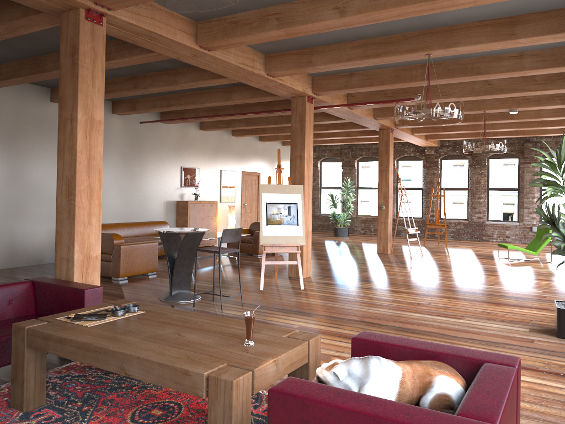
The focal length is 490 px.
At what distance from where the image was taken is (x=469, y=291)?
7346 mm

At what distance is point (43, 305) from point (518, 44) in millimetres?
5532

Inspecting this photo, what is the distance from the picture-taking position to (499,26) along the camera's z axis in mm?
5372

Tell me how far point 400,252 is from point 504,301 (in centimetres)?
582

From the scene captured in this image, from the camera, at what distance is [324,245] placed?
45.0 ft

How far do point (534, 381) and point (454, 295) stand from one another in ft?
11.0

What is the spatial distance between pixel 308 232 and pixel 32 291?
191 inches

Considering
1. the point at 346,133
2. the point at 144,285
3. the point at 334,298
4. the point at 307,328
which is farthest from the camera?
the point at 346,133

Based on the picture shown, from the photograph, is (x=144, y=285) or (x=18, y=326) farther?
(x=144, y=285)

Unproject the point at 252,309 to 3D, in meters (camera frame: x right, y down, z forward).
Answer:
(-0.37, 1.46, 5.96)

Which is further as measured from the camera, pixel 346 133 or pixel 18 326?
pixel 346 133

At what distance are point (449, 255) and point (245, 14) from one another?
880cm

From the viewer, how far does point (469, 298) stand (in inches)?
270

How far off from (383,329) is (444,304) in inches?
65.2

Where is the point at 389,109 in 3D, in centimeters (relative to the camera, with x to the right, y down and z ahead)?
(230, -173, 1054)

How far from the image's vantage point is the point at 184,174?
12.7 meters

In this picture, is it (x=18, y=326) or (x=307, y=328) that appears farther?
(x=307, y=328)

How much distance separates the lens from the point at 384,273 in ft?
29.4

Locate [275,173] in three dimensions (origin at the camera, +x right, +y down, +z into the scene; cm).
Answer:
(-25, -54, 1663)

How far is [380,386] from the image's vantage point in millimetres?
2229

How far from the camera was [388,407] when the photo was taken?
1868 mm

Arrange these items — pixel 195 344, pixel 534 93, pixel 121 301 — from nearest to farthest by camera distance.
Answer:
pixel 195 344 → pixel 121 301 → pixel 534 93

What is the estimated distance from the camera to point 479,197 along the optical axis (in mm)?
15493
